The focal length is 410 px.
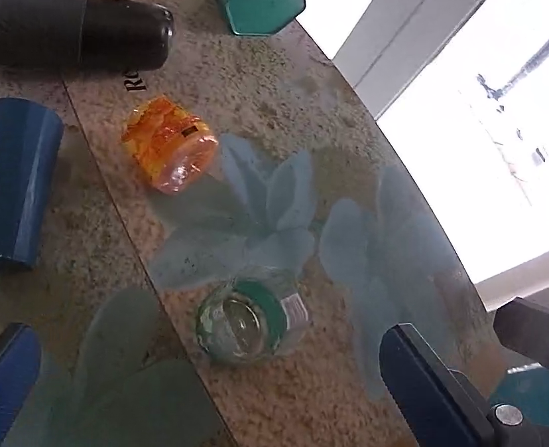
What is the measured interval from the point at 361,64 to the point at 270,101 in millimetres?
500

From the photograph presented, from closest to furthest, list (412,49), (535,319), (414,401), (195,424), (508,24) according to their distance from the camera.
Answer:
(414,401) → (535,319) → (195,424) → (412,49) → (508,24)

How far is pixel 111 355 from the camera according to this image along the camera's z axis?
27.0 centimetres

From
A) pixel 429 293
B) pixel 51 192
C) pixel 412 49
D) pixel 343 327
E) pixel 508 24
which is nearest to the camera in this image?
pixel 51 192

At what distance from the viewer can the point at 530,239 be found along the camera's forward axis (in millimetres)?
1895

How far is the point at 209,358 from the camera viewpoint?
11.79 inches

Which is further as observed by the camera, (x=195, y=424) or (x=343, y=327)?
(x=343, y=327)

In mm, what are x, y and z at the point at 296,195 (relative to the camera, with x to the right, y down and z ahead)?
(21, -27, 392)

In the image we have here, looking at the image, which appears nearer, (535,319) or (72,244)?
(535,319)

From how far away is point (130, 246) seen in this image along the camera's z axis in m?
0.308

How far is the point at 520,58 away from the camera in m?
1.822

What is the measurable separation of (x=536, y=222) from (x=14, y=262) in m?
2.424

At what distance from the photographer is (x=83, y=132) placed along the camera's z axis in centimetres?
32.8

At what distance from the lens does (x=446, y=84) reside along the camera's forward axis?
6.945 ft

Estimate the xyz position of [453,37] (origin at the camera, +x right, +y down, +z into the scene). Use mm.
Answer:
(344, -336, 650)

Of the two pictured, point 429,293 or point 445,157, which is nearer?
point 429,293

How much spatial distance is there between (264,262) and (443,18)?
1.950 feet

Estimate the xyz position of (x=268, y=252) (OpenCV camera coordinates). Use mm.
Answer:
(-5, 25, 355)

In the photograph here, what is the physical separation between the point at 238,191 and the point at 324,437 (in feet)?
0.755

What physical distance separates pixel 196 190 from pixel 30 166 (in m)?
0.147

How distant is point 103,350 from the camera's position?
269mm

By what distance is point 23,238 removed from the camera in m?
0.234

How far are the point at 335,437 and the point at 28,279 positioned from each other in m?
0.281
